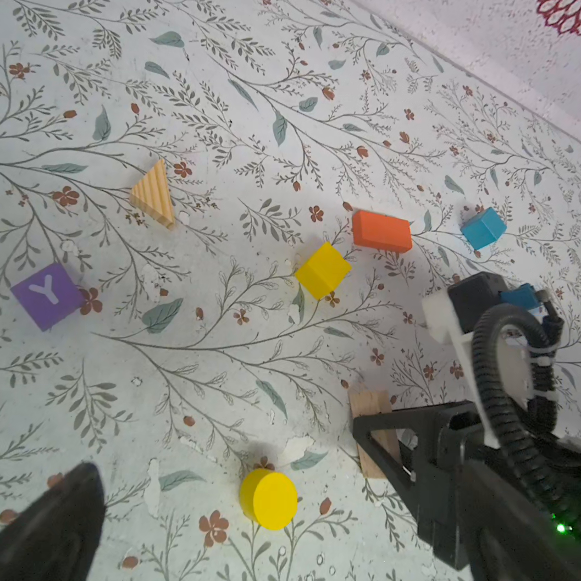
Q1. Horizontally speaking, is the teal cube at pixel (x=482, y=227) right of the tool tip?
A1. Yes.

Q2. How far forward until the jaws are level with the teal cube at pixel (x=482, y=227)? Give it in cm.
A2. 32.6 cm more.

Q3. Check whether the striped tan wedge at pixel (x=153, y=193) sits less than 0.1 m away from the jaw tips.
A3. No.

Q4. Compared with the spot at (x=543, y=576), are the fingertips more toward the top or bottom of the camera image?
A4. The fingertips are nearer the top of the camera image than the spot at (x=543, y=576).

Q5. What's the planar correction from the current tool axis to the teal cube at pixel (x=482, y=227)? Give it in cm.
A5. The in-plane displacement from the gripper axis to the teal cube at pixel (x=482, y=227) amounts to 22.6 cm right and 5.6 cm down.

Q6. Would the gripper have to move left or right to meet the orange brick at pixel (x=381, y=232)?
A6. Going by the photo, right.

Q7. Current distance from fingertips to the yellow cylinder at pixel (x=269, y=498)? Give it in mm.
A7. Roughly 160 mm.

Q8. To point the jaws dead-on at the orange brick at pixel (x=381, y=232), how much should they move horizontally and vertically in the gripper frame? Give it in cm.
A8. The gripper should go 9.9 cm right and 4.3 cm down.

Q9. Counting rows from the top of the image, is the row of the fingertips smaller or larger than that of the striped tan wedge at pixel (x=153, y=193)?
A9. The row number is larger for the fingertips.

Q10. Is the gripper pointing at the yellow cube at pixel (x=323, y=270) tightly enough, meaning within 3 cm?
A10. No.

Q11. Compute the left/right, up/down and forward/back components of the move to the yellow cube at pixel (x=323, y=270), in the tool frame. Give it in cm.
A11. In the gripper frame, the offset from the fingertips to the yellow cube at pixel (x=323, y=270) is 3.5 cm right, 4.8 cm down and 21.1 cm forward.

